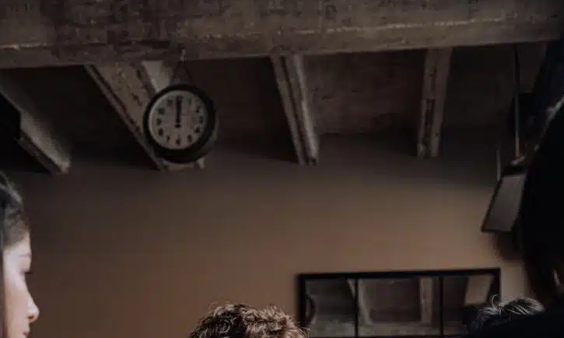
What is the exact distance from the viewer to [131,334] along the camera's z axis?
15.7ft

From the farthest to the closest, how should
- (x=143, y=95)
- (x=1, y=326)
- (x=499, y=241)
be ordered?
(x=499, y=241), (x=143, y=95), (x=1, y=326)

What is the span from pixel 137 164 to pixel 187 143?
1712mm

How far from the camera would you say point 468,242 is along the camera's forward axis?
461cm

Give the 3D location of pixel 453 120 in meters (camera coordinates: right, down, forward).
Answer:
(0.94, -0.27, 4.63)

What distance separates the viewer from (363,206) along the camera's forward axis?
15.5ft

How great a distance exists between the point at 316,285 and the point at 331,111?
0.97 metres

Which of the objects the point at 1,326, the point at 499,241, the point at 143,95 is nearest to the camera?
the point at 1,326

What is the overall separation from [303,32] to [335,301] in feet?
7.12

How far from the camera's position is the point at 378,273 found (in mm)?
4642

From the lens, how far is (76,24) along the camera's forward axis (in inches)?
114

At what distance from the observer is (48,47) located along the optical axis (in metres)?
2.91

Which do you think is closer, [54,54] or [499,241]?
[54,54]

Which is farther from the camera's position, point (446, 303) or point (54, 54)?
point (446, 303)

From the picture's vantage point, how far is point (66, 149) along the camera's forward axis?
16.1 feet

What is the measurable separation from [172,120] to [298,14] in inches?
29.7

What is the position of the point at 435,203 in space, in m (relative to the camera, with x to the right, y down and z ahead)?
(0.85, 0.19, 4.66)

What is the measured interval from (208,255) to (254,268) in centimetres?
28

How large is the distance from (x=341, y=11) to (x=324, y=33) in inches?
3.5

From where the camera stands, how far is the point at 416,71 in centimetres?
395

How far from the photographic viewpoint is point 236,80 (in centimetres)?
405

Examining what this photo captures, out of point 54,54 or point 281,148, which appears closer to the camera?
point 54,54

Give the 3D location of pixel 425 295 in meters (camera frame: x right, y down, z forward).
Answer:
(0.78, 0.69, 4.57)
